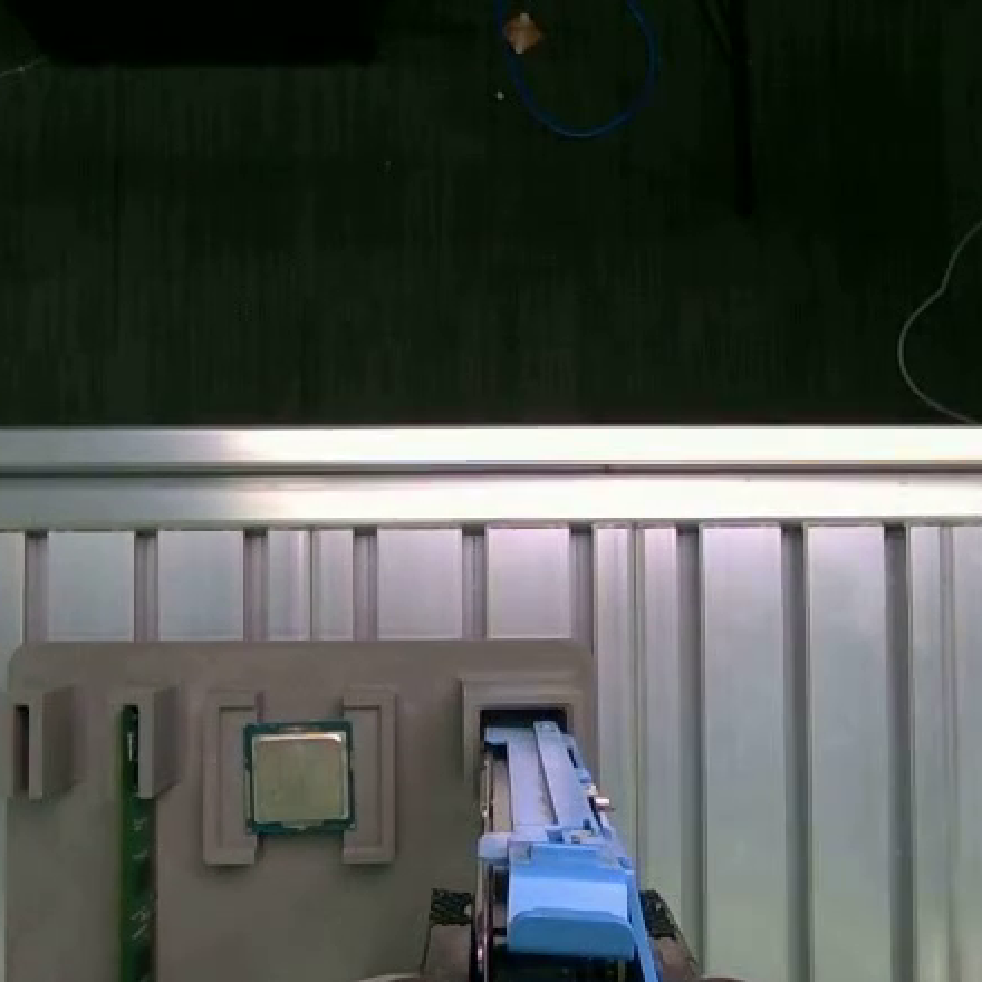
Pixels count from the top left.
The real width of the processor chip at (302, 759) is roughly 3 centimetres.
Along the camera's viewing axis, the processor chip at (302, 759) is 30 centimetres out.
